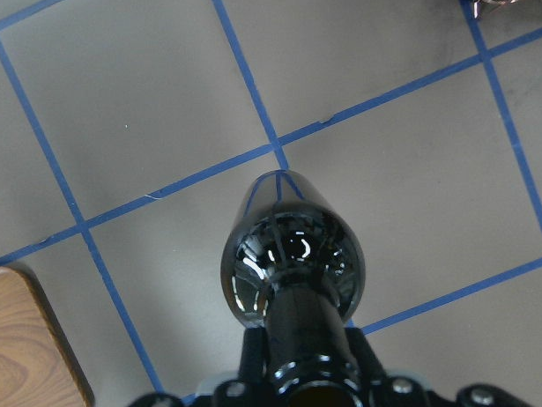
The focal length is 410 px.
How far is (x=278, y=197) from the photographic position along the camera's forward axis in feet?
0.704

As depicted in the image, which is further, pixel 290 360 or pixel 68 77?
pixel 68 77

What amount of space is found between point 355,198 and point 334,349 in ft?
1.137

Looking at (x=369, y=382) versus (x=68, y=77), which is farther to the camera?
(x=68, y=77)

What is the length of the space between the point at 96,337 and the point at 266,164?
0.290 metres

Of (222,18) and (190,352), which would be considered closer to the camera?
(222,18)

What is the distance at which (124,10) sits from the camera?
44.3 centimetres

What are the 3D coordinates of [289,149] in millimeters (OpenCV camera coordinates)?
(21, -61, 454)

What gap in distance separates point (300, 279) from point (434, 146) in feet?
1.118

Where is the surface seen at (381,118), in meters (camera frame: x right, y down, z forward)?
(0.121, -0.094, 0.446)

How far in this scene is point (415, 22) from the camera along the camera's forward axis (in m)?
0.433

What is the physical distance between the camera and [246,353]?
0.135 metres

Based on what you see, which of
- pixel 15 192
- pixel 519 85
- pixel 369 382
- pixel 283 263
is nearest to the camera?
pixel 369 382

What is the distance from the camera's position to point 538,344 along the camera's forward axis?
1.541 ft

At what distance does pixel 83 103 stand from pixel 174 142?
0.110 meters

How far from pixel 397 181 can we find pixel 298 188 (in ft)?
0.804

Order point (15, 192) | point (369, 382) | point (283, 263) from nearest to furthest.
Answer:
point (369, 382), point (283, 263), point (15, 192)

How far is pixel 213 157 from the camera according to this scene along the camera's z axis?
1.504 feet

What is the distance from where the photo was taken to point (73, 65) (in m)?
0.452

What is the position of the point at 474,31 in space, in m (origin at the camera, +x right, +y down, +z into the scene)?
(0.219, -0.185, 0.432)

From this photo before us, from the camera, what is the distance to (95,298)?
48.4 cm

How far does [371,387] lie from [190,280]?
0.386 meters

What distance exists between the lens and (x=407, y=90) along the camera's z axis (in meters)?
0.442
